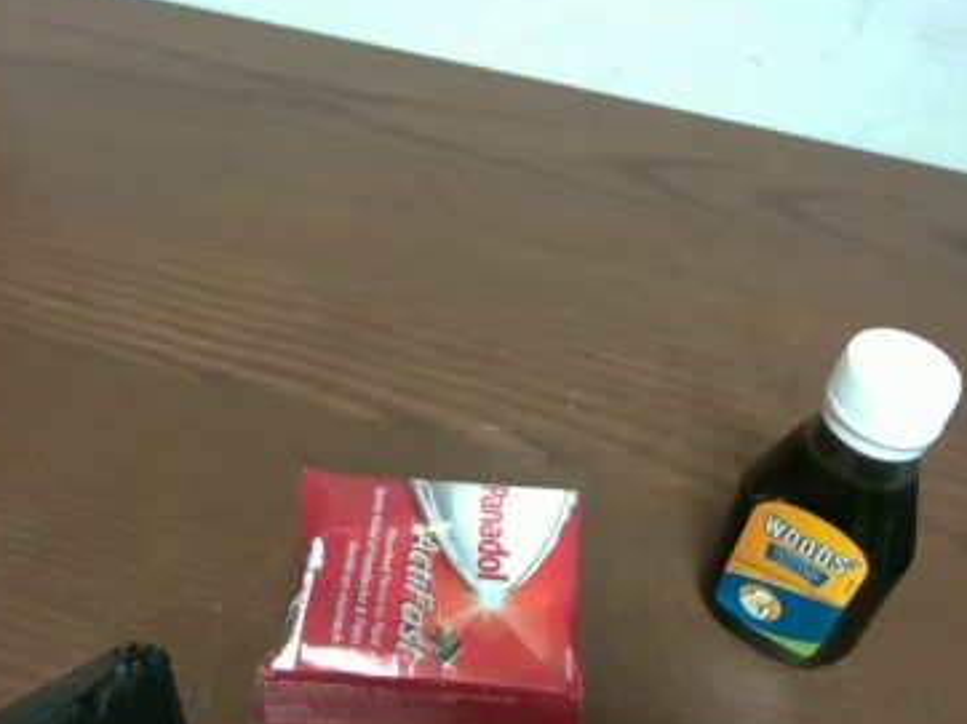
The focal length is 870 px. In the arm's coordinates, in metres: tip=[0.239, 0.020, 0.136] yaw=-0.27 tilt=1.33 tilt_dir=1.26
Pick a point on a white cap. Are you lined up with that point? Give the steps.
White cap: pixel (893, 391)
Where the gripper would land if lowered vertically: below the picture
Gap right in the picture ≈ 0.087 m
Gap up in the picture ≈ 0.111 m
Picture right, in the arm's axes = (cos(yaw), sin(yaw)) = (cos(-0.27), sin(-0.27)) = (0.964, -0.267)
Picture up, in the arm's axes = (-sin(yaw), cos(yaw)) = (0.267, 0.964)
Move = gap right × picture right + gap up × picture up = 0.087 × (0.964, -0.267) + 0.111 × (0.267, 0.964) = (0.114, 0.084) m
Goal = tip + move = (0.239, 0.020) + (0.114, 0.084) = (0.353, 0.104) m
Distance to move = √(0.114² + 0.084²) = 0.142 m
Lined up (within 0.02 m)? 0.142 ≥ 0.02, so no
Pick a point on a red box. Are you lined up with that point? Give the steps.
Red box: pixel (431, 629)
Where the gripper would land if lowered vertically: below the picture
Gap right in the picture ≈ -0.017 m
Gap up in the picture ≈ 0.084 m
Picture right, in the arm's axes = (cos(yaw), sin(yaw)) = (cos(-0.27), sin(-0.27)) = (0.964, -0.267)
Picture up, in the arm's axes = (-sin(yaw), cos(yaw)) = (0.267, 0.964)
Move = gap right × picture right + gap up × picture up = -0.017 × (0.964, -0.267) + 0.084 × (0.267, 0.964) = (0.006, 0.086) m
Goal = tip + move = (0.239, 0.020) + (0.006, 0.086) = (0.245, 0.106) m
Distance to move = √(0.006² + 0.086²) = 0.086 m
Lined up (within 0.02 m)? 0.086 ≥ 0.02, so no
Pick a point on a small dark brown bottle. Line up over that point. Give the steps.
Small dark brown bottle: pixel (816, 554)
Where the gripper would land if lowered vertically: below the picture
Gap right in the picture ≈ 0.087 m
Gap up in the picture ≈ 0.105 m
Picture right, in the arm's axes = (cos(yaw), sin(yaw)) = (cos(-0.27), sin(-0.27)) = (0.964, -0.267)
Picture up, in the arm's axes = (-sin(yaw), cos(yaw)) = (0.267, 0.964)
Move = gap right × picture right + gap up × picture up = 0.087 × (0.964, -0.267) + 0.105 × (0.267, 0.964) = (0.112, 0.078) m
Goal = tip + move = (0.239, 0.020) + (0.112, 0.078) = (0.351, 0.098) m
Distance to move = √(0.112² + 0.078²) = 0.136 m
Already lined up (within 0.02 m)? 0.136 ≥ 0.02, so no
